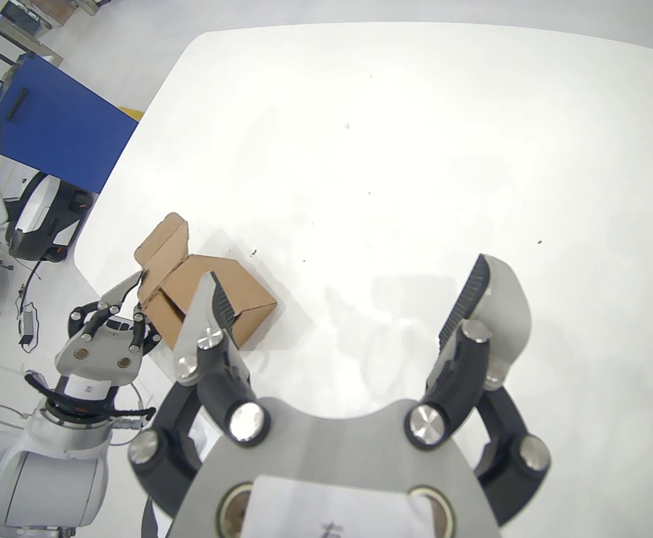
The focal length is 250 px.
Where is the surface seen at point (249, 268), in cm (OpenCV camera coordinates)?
(-11.1, 1.1, 31.8)

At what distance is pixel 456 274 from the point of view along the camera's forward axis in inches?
9.26

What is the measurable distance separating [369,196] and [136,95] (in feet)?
9.456

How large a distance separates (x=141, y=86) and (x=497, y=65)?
2939mm

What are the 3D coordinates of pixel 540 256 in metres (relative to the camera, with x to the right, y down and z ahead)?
(0.179, -0.003, 0.216)

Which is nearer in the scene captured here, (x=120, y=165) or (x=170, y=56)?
(x=120, y=165)

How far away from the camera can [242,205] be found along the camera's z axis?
13.75 inches

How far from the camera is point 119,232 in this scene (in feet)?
1.450

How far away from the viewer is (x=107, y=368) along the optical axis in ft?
0.758

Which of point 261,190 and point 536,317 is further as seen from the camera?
point 261,190

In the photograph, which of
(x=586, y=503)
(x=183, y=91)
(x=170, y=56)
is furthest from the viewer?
(x=170, y=56)

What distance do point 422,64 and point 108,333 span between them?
474mm

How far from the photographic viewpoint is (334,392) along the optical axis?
246 mm

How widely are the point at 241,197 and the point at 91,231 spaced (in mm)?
405

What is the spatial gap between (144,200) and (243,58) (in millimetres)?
324

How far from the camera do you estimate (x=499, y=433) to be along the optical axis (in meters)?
0.075

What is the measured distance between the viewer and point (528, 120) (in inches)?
9.67

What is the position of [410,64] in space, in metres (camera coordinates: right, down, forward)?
(0.095, -0.252, 0.309)

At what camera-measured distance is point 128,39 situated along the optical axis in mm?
2478

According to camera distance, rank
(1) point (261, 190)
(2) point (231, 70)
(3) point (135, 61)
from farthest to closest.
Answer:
(3) point (135, 61) → (2) point (231, 70) → (1) point (261, 190)

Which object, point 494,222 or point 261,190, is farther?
point 261,190

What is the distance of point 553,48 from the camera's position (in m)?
0.252

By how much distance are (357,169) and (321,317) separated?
0.179 m
